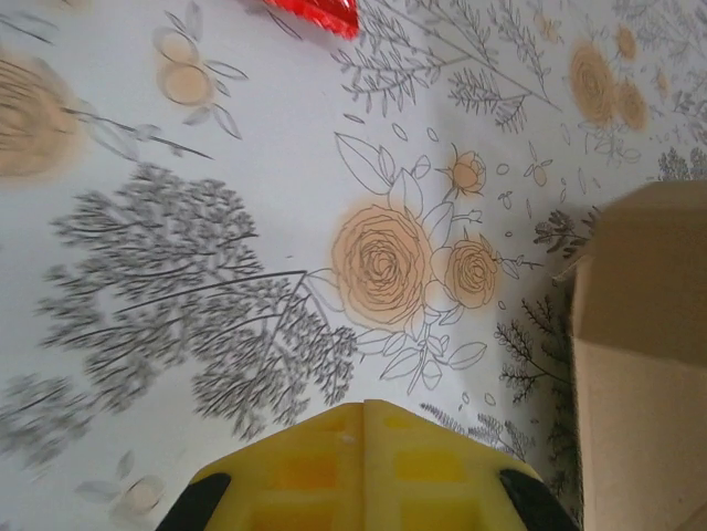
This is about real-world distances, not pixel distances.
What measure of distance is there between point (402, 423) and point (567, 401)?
143 millimetres

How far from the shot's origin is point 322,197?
0.132 meters

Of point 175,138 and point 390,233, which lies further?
point 390,233

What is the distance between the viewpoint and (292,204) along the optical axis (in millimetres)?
127

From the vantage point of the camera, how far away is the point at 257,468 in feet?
0.215

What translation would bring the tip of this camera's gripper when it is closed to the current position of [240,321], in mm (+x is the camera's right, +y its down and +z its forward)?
(-33, -20, 22)

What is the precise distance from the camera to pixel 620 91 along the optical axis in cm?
24.5

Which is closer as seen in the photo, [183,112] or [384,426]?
[384,426]

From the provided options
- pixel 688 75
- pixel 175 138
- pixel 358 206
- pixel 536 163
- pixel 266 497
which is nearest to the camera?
pixel 266 497

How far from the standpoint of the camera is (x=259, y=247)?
0.393 feet

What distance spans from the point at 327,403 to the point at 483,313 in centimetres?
7.3

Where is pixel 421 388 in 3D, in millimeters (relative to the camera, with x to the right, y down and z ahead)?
(22, 42, 146)

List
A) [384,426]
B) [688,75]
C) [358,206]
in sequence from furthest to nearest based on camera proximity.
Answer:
[688,75] > [358,206] > [384,426]

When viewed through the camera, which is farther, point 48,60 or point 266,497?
point 48,60

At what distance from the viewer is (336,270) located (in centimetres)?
13.3

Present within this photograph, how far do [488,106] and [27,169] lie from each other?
160 millimetres

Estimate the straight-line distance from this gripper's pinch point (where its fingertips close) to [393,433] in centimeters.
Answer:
1.9

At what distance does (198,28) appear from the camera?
0.116 meters

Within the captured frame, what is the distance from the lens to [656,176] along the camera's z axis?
25.9cm

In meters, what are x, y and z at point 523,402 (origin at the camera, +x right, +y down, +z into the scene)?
(0.067, 0.055, 0.174)

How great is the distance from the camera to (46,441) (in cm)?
9.1

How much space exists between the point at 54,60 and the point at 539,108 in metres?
0.187

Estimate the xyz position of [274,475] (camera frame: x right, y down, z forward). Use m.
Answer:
(-0.014, 0.034, 0.070)

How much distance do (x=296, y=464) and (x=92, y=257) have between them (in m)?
0.067

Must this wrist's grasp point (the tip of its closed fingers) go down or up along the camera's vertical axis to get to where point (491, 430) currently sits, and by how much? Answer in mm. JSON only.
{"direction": "down", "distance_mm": 28}

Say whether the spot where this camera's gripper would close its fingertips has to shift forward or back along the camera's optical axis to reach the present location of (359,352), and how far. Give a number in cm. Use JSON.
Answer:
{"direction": "forward", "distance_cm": 4.1}

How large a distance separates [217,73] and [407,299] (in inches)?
3.53
